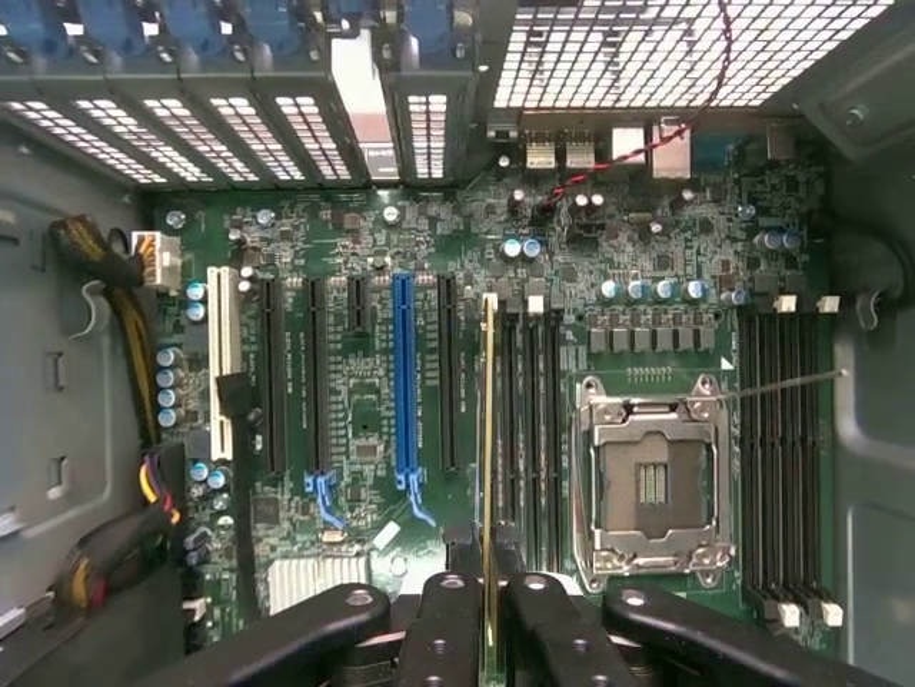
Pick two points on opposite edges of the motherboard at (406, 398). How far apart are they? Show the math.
True size ≈ 31.8 cm
Opposite edges: (158, 400), (827, 396)
Size in the image = √((827 − 158)² + (400 − 396)²) = 669 px
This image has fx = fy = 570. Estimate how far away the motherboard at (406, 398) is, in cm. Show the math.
Distance = focal length × true size / size in the image = 570 × 31.8 / 669 = 27.1 cm
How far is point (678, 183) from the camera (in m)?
0.250
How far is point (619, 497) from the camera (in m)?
0.267
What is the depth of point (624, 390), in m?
0.270
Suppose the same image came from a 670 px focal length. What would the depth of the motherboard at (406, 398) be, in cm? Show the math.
Distance = focal length × true size / size in the image = 670 × 31.8 / 669 = 31.8 cm
